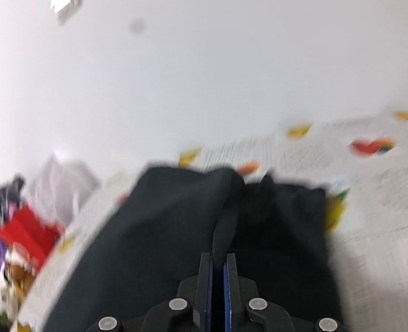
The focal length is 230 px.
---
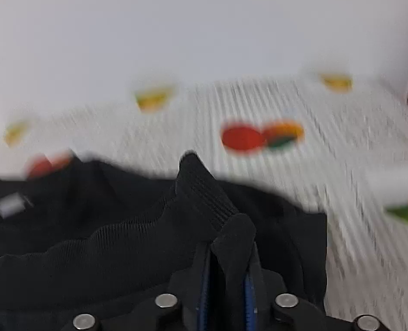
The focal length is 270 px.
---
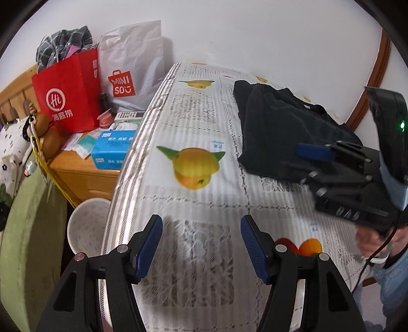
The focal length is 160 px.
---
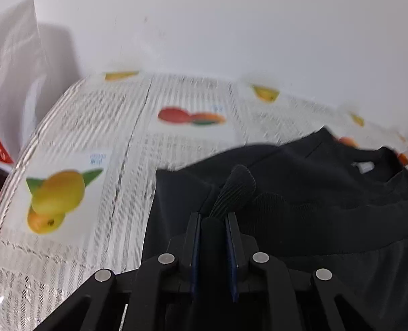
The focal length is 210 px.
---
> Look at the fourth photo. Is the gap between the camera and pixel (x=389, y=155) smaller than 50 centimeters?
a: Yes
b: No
a: Yes
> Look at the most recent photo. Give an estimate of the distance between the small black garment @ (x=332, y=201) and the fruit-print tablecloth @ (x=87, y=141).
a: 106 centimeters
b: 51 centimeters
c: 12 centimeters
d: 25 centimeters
d: 25 centimeters
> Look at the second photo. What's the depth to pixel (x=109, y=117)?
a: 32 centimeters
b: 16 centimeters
a: 32 centimeters
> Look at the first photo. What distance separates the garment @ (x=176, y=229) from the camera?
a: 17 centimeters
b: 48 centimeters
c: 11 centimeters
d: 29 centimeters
a: 17 centimeters
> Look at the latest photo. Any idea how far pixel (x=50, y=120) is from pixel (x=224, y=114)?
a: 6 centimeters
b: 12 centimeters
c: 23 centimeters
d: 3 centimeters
c: 23 centimeters
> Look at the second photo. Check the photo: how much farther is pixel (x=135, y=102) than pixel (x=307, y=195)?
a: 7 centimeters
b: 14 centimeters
b: 14 centimeters
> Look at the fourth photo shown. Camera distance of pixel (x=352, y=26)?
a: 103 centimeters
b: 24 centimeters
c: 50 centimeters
b: 24 centimeters
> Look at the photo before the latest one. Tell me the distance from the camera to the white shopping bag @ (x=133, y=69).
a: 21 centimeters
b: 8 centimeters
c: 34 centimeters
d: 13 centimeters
c: 34 centimeters
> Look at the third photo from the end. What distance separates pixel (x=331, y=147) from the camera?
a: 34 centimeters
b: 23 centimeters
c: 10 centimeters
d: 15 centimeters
b: 23 centimeters
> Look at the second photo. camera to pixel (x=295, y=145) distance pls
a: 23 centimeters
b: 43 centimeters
a: 23 centimeters
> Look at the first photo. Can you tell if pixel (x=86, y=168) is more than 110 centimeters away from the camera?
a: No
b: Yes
a: No
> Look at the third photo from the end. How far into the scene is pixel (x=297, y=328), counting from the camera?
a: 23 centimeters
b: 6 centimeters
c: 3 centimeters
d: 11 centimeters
b: 6 centimeters
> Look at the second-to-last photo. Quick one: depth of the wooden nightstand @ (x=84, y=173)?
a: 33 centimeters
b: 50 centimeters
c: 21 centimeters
a: 33 centimeters
